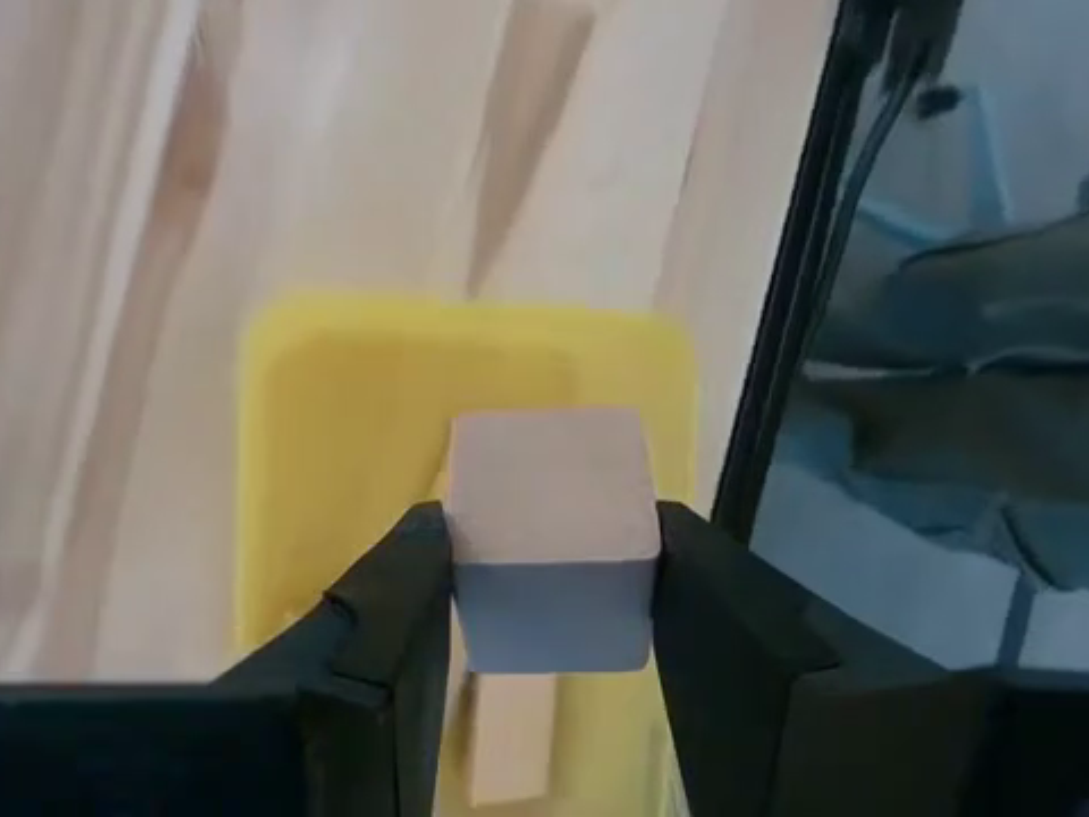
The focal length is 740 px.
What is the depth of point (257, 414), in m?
0.233
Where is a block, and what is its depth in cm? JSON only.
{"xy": [550, 495], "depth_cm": 9.9}
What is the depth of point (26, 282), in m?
0.208
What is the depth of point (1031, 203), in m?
1.463
